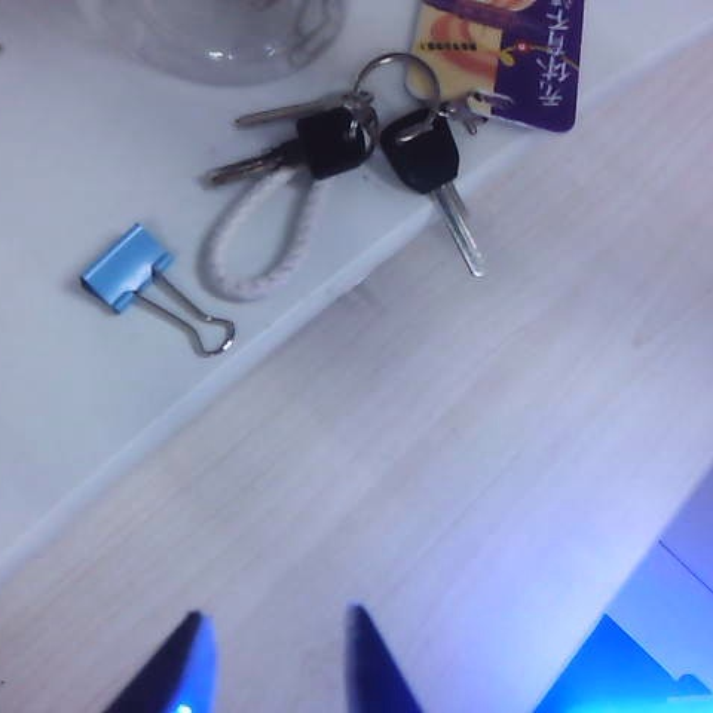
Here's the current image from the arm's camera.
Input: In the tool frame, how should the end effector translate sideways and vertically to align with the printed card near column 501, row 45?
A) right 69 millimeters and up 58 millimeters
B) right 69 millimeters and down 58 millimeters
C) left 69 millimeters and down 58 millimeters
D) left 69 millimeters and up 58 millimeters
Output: A
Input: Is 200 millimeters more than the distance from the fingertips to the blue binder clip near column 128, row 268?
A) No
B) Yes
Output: B
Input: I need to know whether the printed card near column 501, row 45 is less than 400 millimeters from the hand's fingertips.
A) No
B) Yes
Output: B
